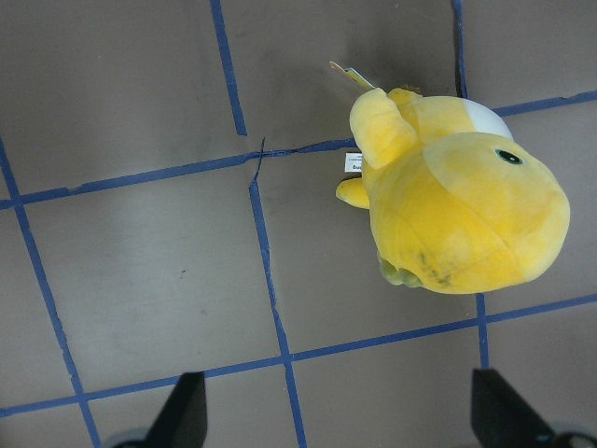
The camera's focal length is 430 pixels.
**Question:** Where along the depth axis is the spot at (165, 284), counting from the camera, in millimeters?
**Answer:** 475 millimeters

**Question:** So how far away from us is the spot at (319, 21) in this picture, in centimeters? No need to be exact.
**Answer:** 43 centimeters

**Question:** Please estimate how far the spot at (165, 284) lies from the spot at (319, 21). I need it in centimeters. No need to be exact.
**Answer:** 32 centimeters

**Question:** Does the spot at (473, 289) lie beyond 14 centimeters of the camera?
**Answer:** Yes

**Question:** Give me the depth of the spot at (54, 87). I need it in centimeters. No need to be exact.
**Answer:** 42 centimeters

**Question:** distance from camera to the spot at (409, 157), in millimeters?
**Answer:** 298 millimeters

